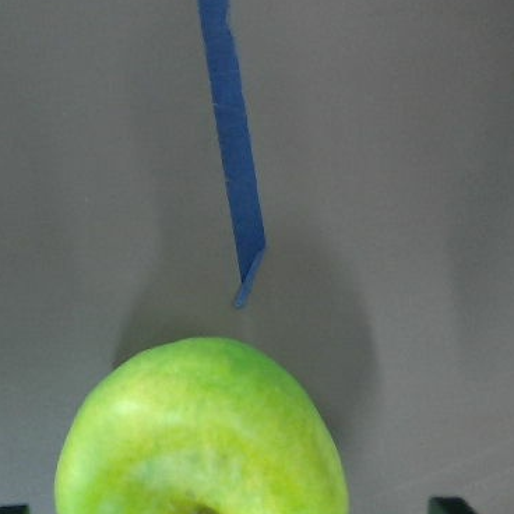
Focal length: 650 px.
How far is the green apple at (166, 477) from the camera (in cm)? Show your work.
Real size ≈ 7.8 cm
Endpoints: (56, 477), (344, 477)
Apparent size = 344 - 56 = 288 px
Distance = focal length · real size / apparent size = 650 · 7.8 / 288 = 17.6 cm
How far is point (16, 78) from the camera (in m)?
0.211
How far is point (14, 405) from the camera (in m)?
0.230
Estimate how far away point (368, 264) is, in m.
0.211
